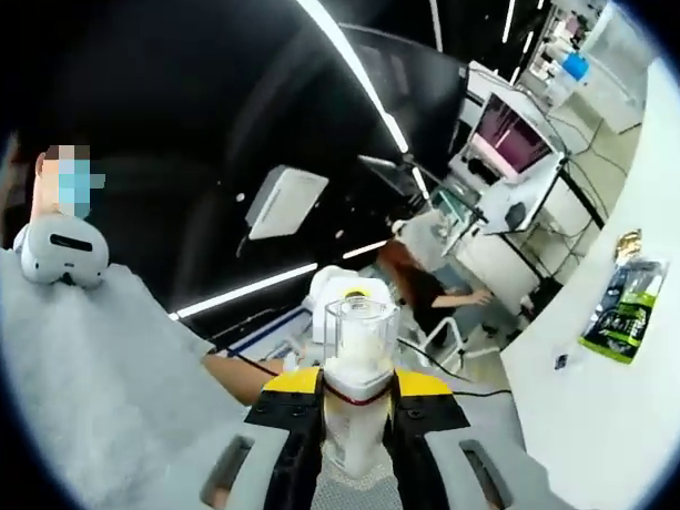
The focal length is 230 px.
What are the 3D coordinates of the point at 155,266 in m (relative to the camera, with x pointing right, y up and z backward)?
(-1.987, -0.100, -1.952)

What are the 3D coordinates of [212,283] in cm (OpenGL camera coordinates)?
(-177.4, -37.4, -290.0)

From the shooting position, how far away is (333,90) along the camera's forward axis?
2063 mm

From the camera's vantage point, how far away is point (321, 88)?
194.9 cm

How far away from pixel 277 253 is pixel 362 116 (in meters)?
2.436

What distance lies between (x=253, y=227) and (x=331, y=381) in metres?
2.549

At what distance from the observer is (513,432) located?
17.5cm

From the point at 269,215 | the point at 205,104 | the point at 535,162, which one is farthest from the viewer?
the point at 269,215

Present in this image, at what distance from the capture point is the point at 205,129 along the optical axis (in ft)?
4.930

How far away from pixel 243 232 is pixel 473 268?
8.363 ft

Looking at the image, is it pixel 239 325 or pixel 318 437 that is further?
pixel 239 325

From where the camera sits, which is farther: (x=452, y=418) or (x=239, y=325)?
(x=239, y=325)

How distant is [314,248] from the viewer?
4559 millimetres

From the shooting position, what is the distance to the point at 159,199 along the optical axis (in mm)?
1577

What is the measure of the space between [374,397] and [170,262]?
2.742 m

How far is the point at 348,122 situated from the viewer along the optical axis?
2651 mm

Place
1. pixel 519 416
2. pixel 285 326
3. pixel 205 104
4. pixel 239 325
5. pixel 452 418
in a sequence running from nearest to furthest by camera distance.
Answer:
pixel 452 418, pixel 519 416, pixel 205 104, pixel 239 325, pixel 285 326

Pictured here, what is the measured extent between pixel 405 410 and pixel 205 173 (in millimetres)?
2302

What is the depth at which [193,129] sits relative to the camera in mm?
1418

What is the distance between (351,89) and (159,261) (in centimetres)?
281.1

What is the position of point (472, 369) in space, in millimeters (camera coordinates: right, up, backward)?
(929, -815, -1333)

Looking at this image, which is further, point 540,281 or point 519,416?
point 540,281

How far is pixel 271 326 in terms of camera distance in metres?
4.873
